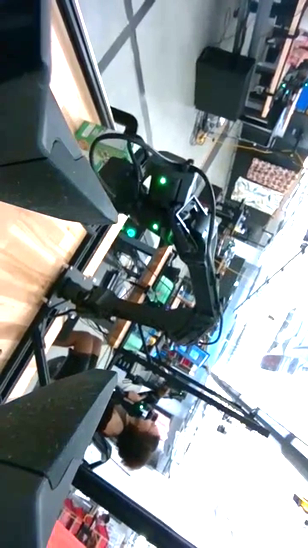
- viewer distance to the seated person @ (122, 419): 170 centimetres
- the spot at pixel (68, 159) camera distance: 7 centimetres
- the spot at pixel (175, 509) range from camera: 438 centimetres
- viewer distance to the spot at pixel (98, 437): 183 centimetres
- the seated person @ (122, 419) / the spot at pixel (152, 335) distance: 60 centimetres
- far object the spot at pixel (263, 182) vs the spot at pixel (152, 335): the spot at pixel (263, 182)
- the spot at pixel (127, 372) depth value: 253 centimetres
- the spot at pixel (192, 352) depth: 309 centimetres
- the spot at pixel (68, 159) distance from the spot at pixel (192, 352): 318 centimetres
